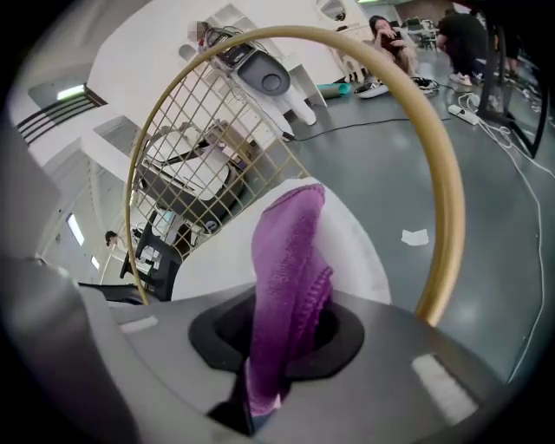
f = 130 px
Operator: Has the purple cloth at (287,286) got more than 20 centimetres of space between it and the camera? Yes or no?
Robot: No.
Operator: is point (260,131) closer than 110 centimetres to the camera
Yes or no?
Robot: No.
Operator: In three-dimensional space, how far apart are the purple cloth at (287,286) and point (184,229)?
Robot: 81.7 centimetres.
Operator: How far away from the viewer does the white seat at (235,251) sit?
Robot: 21.5 centimetres.
